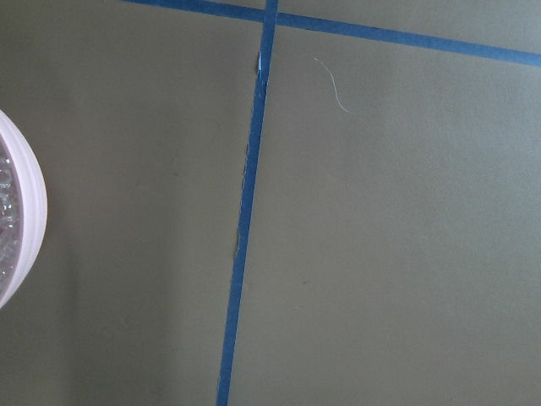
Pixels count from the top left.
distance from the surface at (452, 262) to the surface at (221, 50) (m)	0.277
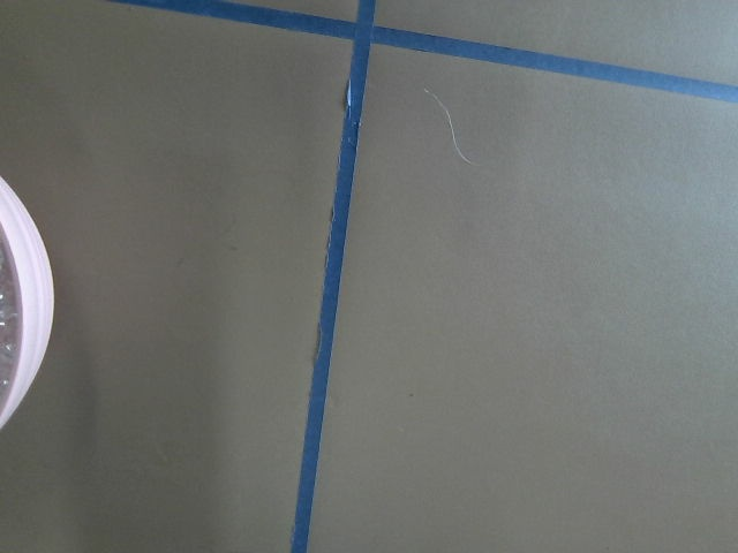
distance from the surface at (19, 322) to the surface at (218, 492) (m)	0.172
